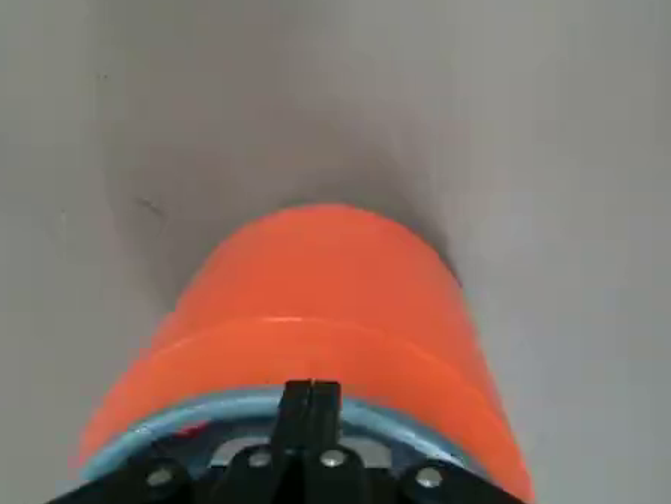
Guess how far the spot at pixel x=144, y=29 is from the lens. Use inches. 12.8
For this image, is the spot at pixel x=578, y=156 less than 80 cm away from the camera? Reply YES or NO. YES
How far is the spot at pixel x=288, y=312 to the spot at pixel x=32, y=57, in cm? 24.5
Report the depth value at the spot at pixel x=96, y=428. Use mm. 189
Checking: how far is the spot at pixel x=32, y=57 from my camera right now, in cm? 33.1
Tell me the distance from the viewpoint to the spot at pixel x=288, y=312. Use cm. 19.9
